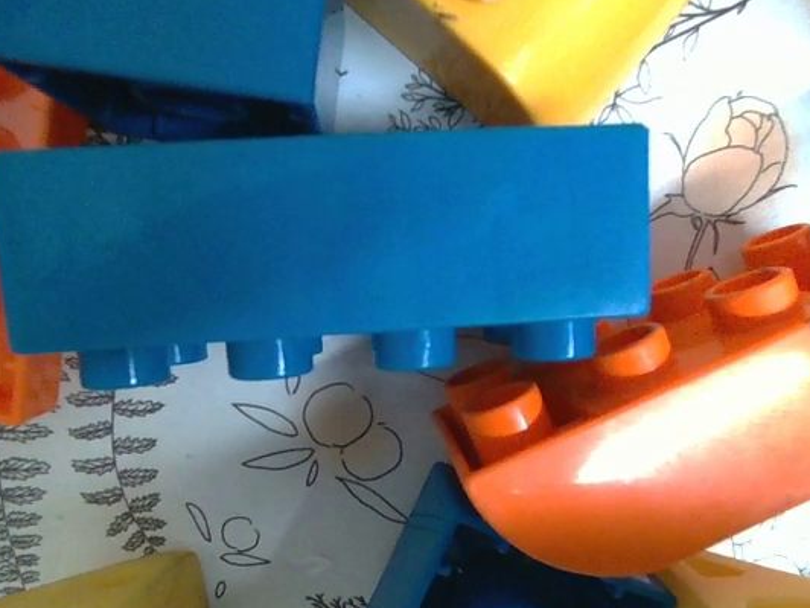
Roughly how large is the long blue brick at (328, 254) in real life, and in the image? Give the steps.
True span ≈ 6.3 cm
Opposite edges: (0, 273), (648, 236)
Span in the image = √((648 − 0)² + (273 − 236)²) = 649 px
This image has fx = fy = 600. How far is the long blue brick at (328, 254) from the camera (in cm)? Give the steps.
Depth = focal length × true span / span in the image = 600 × 6.3 / 649 = 5.8 cm
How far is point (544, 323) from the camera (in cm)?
6.2
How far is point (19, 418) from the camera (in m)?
0.075
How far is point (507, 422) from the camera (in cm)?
6.4
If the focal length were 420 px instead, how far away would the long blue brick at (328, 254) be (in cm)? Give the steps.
Depth = focal length × true span / span in the image = 420 × 6.3 / 649 = 4.1 cm
